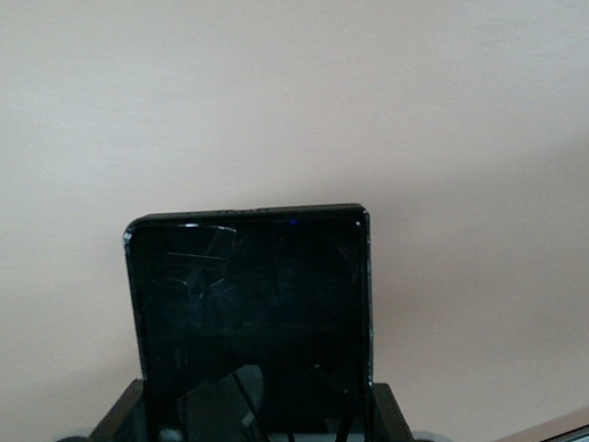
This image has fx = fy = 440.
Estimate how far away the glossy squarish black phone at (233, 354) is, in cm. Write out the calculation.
Real size ≈ 7.0 cm
Opposite edges: (142, 357), (371, 351)
Size in the image = √((371 − 142)² + (357 − 351)²) = 229 px
Depth = focal length × real size ÷ size in the image = 440 × 7.0 ÷ 229 = 13.4 cm
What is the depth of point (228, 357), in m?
0.134
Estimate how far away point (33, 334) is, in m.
0.294
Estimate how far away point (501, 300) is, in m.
0.343
